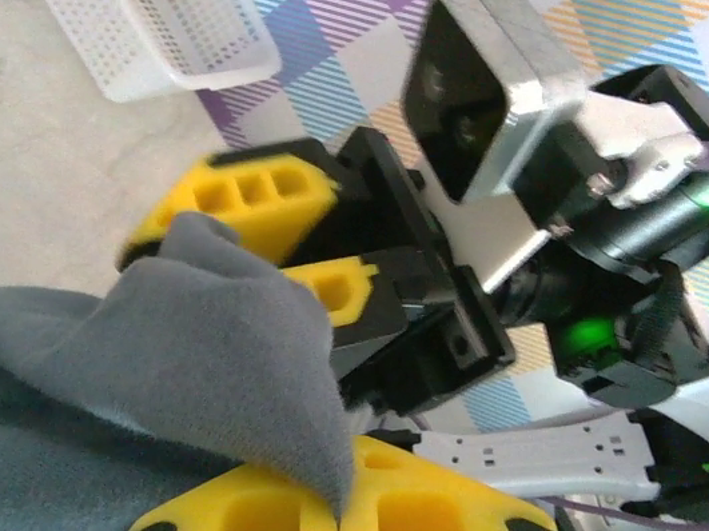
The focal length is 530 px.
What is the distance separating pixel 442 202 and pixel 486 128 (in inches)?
2.42

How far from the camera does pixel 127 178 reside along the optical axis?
510mm

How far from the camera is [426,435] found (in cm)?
48.8

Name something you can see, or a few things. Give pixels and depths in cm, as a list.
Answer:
- wrinkly slate-grey t-shirt (116, 399): 8.0 cm

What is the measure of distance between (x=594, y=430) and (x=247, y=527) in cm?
44.8

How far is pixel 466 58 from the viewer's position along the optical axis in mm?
122

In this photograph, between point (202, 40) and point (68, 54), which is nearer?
point (68, 54)

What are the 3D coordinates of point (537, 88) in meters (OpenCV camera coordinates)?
(0.039, -0.038, 0.113)

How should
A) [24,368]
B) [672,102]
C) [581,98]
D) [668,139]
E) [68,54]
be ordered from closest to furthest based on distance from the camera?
[24,368] < [581,98] < [668,139] < [672,102] < [68,54]

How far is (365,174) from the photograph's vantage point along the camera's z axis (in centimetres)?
17.2

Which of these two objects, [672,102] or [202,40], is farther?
[202,40]

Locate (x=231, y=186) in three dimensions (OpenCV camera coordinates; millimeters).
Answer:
(-35, -23, 149)

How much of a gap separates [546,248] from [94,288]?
1.215 feet

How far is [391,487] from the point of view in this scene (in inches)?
2.80

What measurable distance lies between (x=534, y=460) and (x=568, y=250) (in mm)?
289

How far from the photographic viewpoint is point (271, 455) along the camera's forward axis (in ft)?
0.236

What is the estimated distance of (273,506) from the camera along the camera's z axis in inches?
2.78

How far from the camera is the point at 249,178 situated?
15.4 cm
